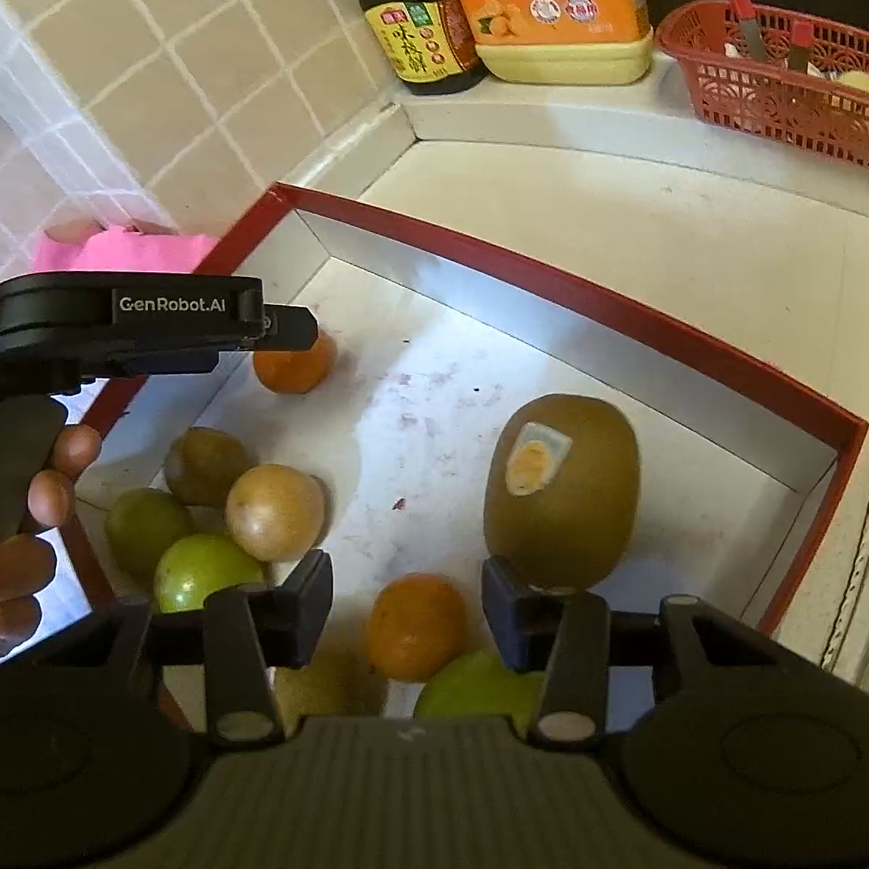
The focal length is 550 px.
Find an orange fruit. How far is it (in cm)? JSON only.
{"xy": [415, 631], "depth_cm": 17.7}
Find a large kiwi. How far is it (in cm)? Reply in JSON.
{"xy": [563, 478], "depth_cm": 15.7}
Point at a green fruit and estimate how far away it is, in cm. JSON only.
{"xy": [199, 564], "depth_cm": 21.8}
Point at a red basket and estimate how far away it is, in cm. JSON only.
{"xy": [775, 102], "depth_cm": 23.2}
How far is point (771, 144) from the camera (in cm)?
26.9
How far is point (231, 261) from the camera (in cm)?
28.6
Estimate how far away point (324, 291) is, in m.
0.317
